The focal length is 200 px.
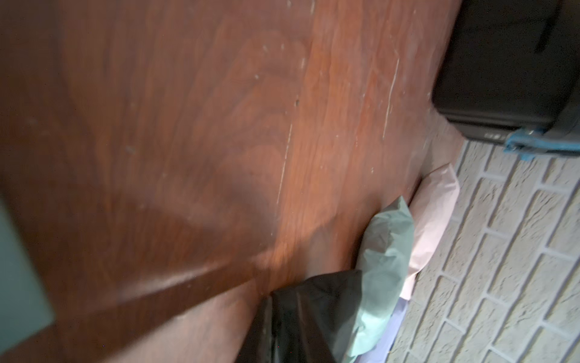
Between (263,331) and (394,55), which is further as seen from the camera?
(394,55)

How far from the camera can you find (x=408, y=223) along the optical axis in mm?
193

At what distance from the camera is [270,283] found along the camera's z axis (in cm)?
11.6

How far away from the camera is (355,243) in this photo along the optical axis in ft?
0.624

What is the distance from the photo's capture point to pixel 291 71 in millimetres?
84

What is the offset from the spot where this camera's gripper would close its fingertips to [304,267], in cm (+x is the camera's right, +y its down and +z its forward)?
(1.3, 0.0, 4.2)

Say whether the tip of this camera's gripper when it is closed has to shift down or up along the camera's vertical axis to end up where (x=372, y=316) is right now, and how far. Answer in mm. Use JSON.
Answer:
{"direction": "down", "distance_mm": 68}

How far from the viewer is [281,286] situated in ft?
0.411

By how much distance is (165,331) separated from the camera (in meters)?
0.079

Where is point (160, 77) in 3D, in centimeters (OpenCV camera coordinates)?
(-3.4, -2.8, 5.5)

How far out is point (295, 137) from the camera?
97mm

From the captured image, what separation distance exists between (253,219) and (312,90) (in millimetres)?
62

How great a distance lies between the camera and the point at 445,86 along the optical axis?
0.205 meters

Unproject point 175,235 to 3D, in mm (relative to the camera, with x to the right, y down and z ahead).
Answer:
(-38, 16, 70)

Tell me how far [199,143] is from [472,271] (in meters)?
0.705

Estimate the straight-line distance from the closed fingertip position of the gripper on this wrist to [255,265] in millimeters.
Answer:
22

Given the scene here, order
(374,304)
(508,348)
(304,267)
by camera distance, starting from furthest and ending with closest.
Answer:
(508,348), (374,304), (304,267)

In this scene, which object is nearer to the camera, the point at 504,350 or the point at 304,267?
the point at 304,267

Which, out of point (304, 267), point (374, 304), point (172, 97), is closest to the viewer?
point (172, 97)

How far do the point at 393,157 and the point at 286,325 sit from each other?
16.9 centimetres

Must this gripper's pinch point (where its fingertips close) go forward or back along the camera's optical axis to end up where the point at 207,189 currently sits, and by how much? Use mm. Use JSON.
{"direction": "back", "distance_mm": 21}

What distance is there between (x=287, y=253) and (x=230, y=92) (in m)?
0.086

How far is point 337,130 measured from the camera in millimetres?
119

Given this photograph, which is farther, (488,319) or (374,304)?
(488,319)

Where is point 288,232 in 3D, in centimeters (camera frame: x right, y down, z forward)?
(0.1, 2.4, 11.4)

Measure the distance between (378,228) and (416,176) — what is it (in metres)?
0.139

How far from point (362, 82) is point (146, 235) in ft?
0.423
